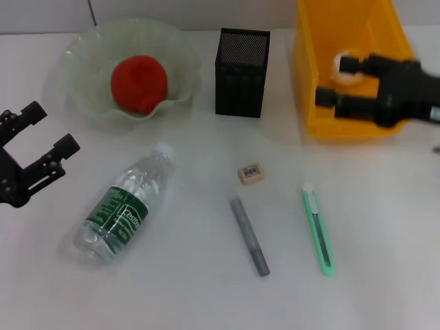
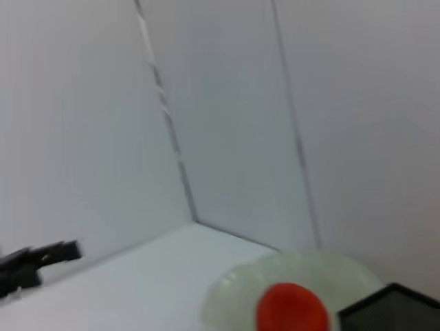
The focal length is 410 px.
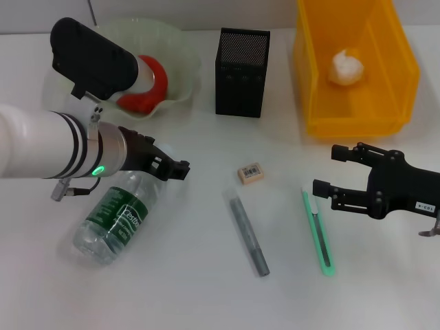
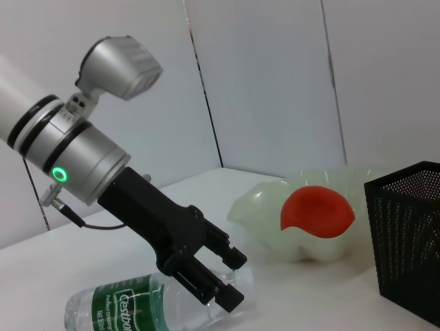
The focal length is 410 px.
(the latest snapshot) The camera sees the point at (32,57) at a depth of 778 millimetres.
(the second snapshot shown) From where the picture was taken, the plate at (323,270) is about 566 millimetres away.
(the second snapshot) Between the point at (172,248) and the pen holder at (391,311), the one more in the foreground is the pen holder at (391,311).
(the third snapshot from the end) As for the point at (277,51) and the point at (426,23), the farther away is the point at (277,51).
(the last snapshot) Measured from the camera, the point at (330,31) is 586 millimetres away.
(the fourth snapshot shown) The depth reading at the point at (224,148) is 959 millimetres.
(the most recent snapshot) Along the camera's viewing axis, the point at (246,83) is 797 millimetres out.
